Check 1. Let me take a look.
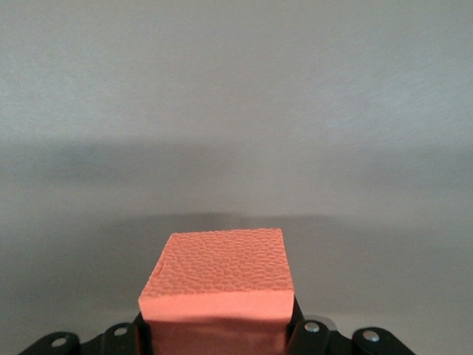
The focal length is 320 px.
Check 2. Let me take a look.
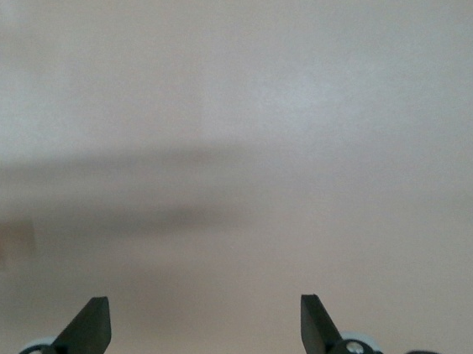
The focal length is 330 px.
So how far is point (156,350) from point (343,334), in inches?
~12.2 in
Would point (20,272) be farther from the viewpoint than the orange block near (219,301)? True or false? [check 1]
true
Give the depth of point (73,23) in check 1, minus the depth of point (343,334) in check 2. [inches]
-11.7 in
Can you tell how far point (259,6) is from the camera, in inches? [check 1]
~8.4 in
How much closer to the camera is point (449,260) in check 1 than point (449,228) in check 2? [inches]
10.2 in
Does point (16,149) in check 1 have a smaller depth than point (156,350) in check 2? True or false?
true
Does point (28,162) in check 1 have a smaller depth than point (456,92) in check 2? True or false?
true
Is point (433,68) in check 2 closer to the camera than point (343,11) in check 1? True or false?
false
